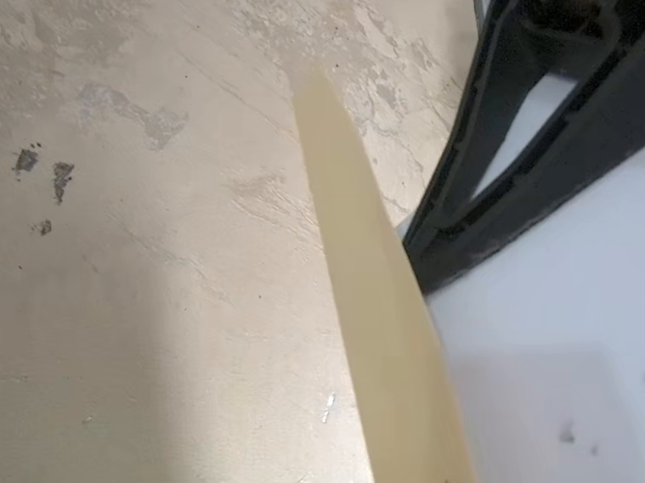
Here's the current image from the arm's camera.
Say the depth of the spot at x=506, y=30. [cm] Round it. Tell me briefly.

The spot at x=506, y=30 has a depth from the camera of 13 cm.

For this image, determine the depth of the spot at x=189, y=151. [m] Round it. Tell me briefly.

The z-distance from the camera to the spot at x=189, y=151 is 0.38 m.

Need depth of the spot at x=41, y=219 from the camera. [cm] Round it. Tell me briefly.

From the lens, the spot at x=41, y=219 is about 34 cm away.

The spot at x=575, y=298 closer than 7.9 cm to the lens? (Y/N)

N

